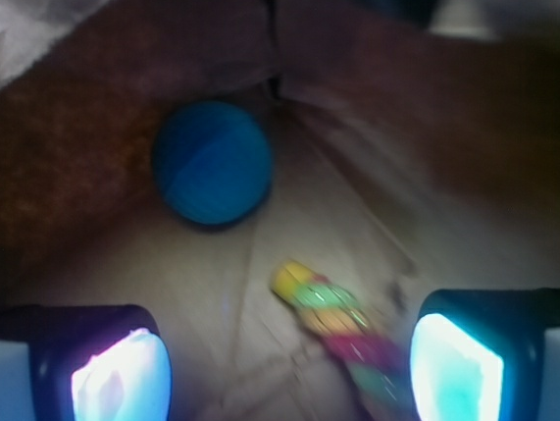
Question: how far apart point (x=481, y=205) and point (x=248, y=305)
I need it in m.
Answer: 0.084 meters

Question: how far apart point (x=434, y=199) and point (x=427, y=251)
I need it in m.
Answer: 0.019 meters

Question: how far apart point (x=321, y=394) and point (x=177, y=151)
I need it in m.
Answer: 0.088 meters

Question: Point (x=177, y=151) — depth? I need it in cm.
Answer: 9.9 centimeters

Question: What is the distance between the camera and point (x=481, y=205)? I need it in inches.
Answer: 4.1 inches

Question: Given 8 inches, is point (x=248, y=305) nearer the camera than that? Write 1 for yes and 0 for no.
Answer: 1

